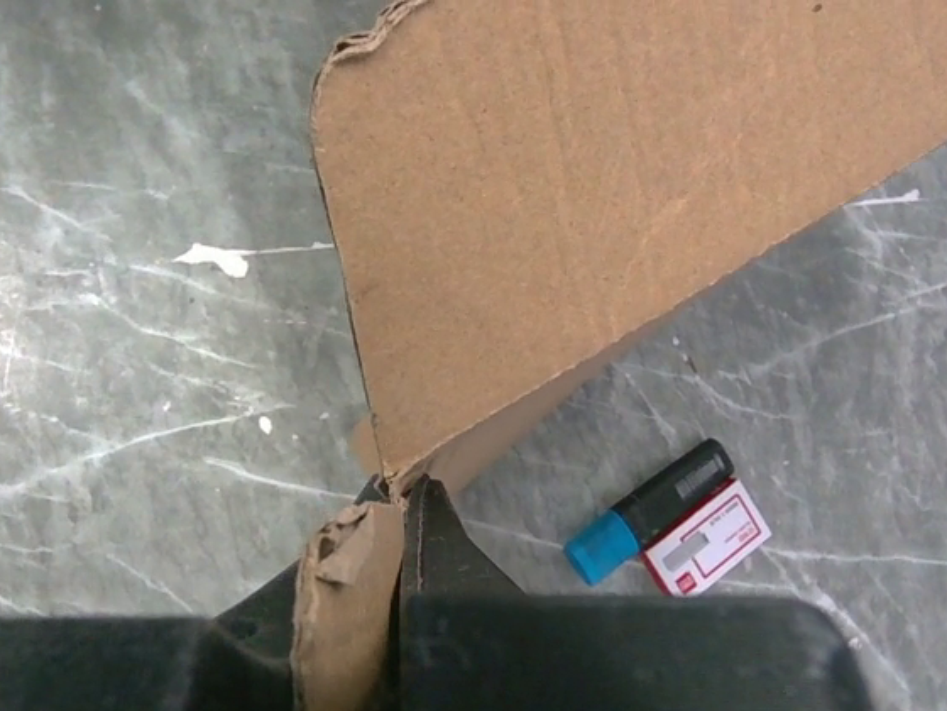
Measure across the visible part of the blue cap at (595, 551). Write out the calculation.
Real size ≈ 3.5 cm
Endpoints: (574, 568), (628, 527)
Size in the image = √((628 − 574)² + (568 − 527)²) = 68 px
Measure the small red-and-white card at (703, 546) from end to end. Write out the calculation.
Real size ≈ 7.0 cm
Endpoints: (658, 584), (755, 505)
Size in the image = √((755 − 658)² + (584 − 505)²) = 125 px
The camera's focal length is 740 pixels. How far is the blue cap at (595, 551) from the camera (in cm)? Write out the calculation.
Depth = focal length × real size / size in the image = 740 × 3.5 / 68 = 38.1 cm
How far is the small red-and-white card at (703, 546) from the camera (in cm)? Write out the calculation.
Depth = focal length × real size / size in the image = 740 × 7.0 / 125 = 41.4 cm
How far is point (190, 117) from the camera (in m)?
0.356
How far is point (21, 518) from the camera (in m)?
0.331
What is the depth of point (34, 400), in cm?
33.5
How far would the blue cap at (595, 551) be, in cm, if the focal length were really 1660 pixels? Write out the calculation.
Depth = focal length × real size / size in the image = 1660 × 3.5 / 68 = 85.4 cm
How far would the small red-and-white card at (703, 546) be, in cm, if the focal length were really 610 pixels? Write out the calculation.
Depth = focal length × real size / size in the image = 610 × 7.0 / 125 = 34.2 cm
